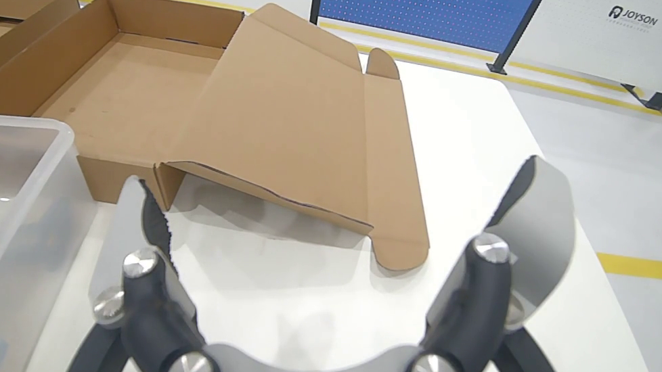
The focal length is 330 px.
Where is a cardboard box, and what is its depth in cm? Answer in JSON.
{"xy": [281, 116], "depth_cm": 36.6}
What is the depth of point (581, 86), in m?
2.44
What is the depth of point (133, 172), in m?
0.27
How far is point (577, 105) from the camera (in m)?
2.23
